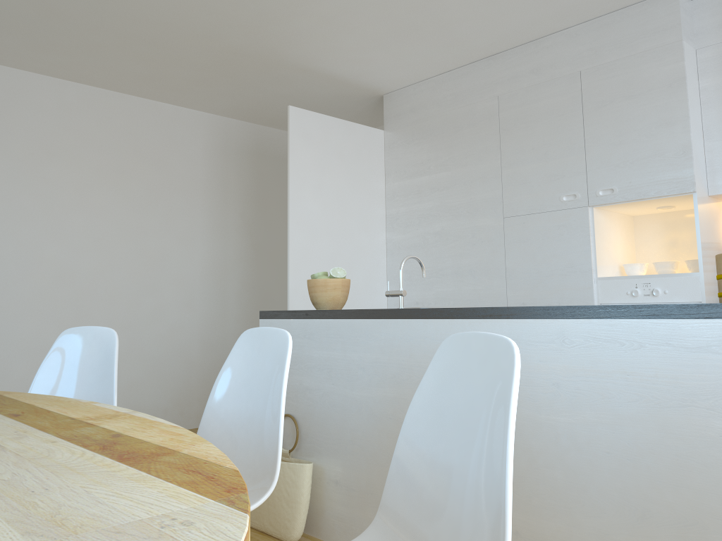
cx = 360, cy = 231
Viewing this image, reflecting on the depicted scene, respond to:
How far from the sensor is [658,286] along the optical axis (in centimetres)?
345

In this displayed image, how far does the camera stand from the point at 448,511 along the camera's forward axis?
113 cm

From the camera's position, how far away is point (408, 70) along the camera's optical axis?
4622 millimetres

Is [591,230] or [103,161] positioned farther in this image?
[103,161]

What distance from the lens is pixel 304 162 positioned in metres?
4.47

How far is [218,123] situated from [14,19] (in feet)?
6.71

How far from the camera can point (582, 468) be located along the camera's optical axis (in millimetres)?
1805

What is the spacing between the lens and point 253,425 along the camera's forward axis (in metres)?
1.73

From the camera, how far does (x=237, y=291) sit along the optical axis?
18.2ft

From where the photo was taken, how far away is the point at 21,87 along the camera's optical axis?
177 inches

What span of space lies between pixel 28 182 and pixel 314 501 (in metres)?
3.20

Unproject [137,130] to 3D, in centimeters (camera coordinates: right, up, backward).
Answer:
(-182, 82, -506)

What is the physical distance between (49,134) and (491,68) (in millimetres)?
3238

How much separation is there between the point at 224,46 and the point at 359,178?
140 centimetres

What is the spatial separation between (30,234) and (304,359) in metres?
2.73

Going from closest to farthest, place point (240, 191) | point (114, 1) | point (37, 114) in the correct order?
point (114, 1)
point (37, 114)
point (240, 191)

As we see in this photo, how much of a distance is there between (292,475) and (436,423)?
154 cm

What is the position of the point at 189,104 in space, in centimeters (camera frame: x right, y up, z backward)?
(-146, 108, -530)

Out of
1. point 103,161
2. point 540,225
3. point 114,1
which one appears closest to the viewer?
point 114,1

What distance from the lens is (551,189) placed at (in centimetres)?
395

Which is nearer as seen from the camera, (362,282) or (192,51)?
(192,51)

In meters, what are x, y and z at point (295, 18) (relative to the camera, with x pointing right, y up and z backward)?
(-0.40, 1.29, -3.77)

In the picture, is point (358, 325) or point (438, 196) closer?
point (358, 325)
